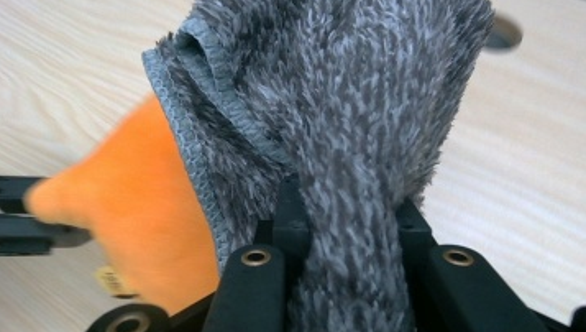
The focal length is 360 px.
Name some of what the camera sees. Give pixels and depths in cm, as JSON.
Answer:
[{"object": "mottled grey fuzzy cloth", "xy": [353, 104], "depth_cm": 7.8}]

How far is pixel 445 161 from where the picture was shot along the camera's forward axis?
25.8cm

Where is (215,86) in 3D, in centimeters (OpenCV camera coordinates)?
(-2.0, -2.0, 9.2)

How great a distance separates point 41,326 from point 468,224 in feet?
0.917

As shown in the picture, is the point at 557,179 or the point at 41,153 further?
the point at 41,153

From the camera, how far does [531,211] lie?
23.5 cm

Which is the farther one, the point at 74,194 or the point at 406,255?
the point at 74,194

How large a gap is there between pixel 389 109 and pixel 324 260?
35 mm

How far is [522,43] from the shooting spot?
0.309 metres

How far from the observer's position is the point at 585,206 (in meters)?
0.234

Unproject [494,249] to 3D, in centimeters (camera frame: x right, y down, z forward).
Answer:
(13.1, 5.4, 22.4)

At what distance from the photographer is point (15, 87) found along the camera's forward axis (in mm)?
318

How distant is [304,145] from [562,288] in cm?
22.3

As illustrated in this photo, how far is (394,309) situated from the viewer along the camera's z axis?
0.203ft

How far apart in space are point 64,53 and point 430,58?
0.356 meters

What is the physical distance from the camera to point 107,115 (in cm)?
29.7

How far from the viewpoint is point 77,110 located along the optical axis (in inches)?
11.87

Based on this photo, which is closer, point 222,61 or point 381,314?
point 381,314
